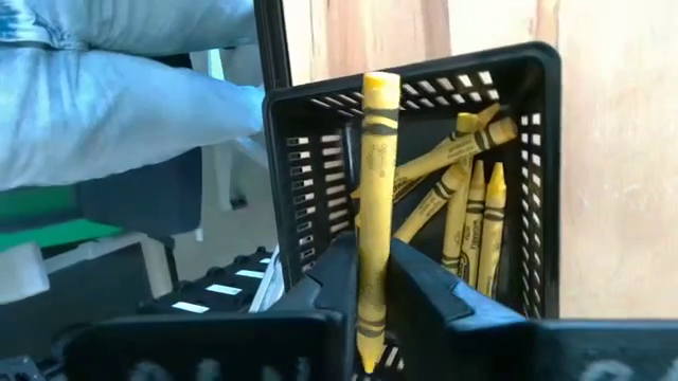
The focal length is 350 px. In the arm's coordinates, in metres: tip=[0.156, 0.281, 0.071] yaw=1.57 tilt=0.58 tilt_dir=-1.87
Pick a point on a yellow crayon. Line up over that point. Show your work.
Yellow crayon: at (379, 84)
Going straight down, the gripper lands at: (440, 207)
Offset right in the picture: about 0.009 m, ignoring height (the point only appears left of the landing spot because of the viewpoint)
Offset up in the picture: about 0.048 m
Picture right, in the arm's axes = (cos(yaw), sin(yaw)) = (cos(1.57), sin(1.57)) = (0.001, 1.000)
Picture up, in the arm's axes = (-sin(yaw), cos(yaw)) = (-1.000, 0.001)
Move = offset right * picture right + offset up * picture up = 0.009 * (0.001, 1.000) + 0.048 * (-1.000, 0.001) = (-0.048, 0.009) m
Target = tip + move = (0.156, 0.281) + (-0.048, 0.009) = (0.108, 0.290) m
Length of the move = sqrt((-0.048)^2 + 0.009^2) = 0.049 m
Lined up before moving (within 0.02 m)? 0.049 >= 0.02, so no
